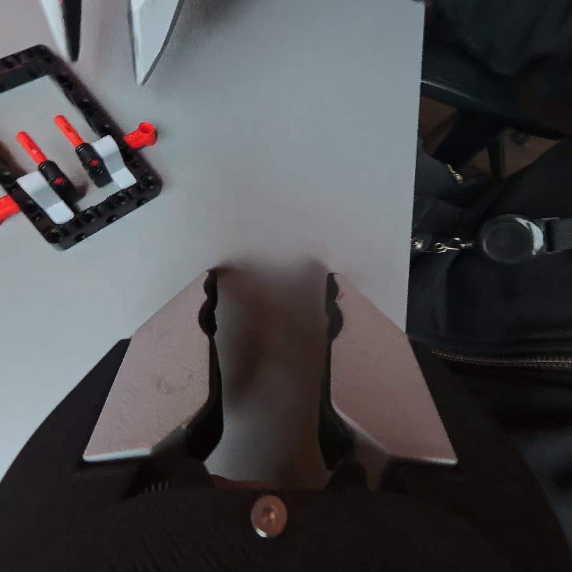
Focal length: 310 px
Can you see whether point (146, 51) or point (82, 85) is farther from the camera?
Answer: It would be point (82, 85).
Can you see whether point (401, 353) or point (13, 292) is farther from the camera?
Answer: It would be point (13, 292).
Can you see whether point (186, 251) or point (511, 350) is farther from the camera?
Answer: It would be point (511, 350).
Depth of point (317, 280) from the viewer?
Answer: Estimated at 17.0 cm.
